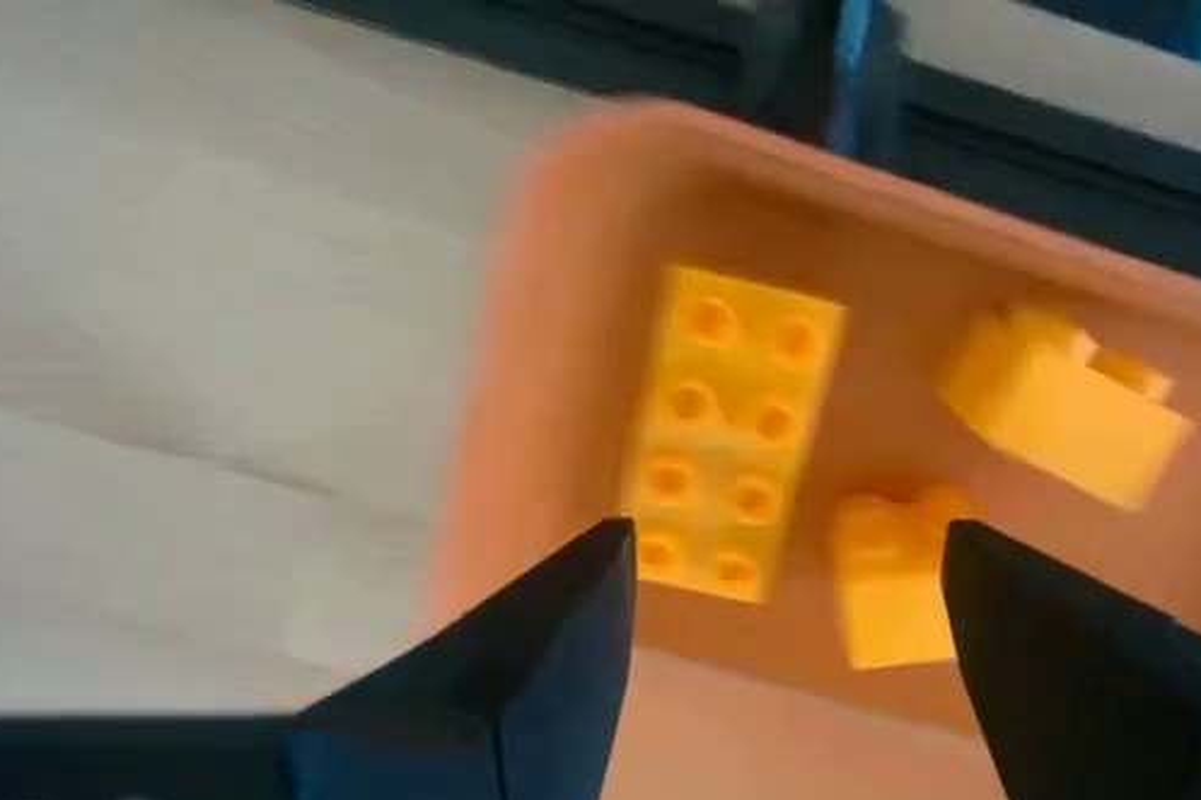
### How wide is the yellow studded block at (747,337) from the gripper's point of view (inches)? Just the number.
1.2

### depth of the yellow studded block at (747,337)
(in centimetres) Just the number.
14.0

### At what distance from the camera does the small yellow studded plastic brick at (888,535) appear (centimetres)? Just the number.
15.9

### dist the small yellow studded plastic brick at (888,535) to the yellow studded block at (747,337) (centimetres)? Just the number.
5.1

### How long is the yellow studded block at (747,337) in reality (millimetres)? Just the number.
60

